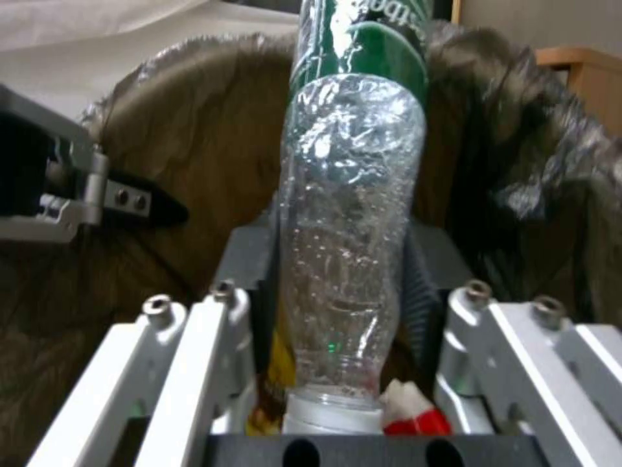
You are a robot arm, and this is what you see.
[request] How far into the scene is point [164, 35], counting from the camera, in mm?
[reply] 489
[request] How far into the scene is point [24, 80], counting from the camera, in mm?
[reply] 413
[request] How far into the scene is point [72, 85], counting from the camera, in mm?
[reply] 441
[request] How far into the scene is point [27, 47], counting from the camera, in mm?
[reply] 402
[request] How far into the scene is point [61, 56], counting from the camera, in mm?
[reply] 425
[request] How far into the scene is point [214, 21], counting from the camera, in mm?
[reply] 530
